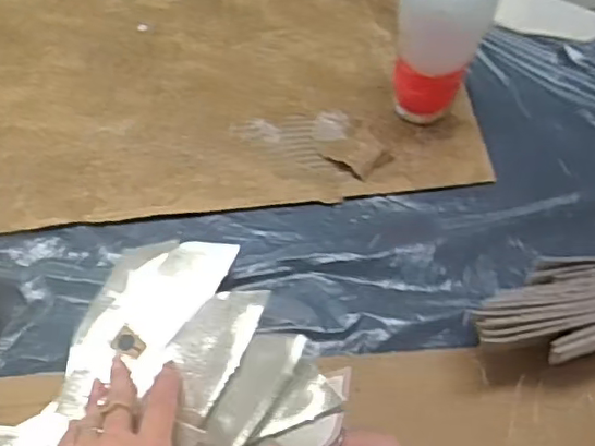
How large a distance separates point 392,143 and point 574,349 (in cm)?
21.8

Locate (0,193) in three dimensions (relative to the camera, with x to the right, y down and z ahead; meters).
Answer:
(-0.236, -0.022, 0.507)

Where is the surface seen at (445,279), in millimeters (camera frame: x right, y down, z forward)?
(108, 45, 500)

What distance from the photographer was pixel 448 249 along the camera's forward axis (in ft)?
1.68

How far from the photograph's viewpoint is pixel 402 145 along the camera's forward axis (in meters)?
0.55

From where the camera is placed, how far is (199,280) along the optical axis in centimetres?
44.7

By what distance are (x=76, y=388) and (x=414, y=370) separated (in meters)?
0.23

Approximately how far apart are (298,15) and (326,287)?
26.9cm

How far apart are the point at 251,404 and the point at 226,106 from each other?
27.4 cm

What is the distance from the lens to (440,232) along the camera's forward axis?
0.52 metres

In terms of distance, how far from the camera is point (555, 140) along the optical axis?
577 mm

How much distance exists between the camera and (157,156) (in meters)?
0.53

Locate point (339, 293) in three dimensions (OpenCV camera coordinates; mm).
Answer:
(29, 55, 486)

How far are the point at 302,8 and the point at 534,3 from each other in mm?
212

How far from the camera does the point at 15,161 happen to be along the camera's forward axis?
523 millimetres

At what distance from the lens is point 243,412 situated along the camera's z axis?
381 mm

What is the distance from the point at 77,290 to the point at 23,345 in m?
0.06

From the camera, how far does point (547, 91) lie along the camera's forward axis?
60.0 centimetres
